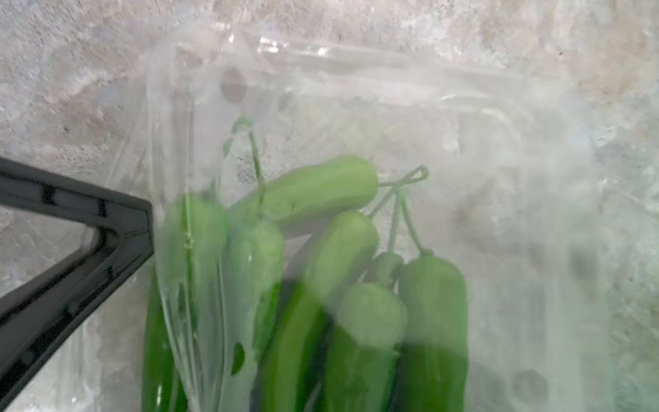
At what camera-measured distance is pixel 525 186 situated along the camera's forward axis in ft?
0.76

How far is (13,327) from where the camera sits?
3.08 inches

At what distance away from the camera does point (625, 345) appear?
23.7 centimetres

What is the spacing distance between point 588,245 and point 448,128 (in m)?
0.09

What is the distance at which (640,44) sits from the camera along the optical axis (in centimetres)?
27.6

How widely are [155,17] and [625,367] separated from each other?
0.26 metres

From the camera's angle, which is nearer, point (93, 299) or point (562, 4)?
point (93, 299)

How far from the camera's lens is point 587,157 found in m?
0.25

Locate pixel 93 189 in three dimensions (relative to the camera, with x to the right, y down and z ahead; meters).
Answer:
(-0.058, -0.004, 0.092)

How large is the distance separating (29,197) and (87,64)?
4.05 inches

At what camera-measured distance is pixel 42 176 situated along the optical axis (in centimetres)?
7.7

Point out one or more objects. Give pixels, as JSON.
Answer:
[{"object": "clear container", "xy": [483, 137]}]

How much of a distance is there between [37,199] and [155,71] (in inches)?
4.11

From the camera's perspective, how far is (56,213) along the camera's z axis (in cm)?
8.2

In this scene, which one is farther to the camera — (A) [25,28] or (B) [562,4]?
(B) [562,4]

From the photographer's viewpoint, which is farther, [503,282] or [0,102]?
[503,282]

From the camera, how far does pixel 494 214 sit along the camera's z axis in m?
0.22

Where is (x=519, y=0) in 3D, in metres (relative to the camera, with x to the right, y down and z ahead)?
(0.093, -0.099, 0.250)
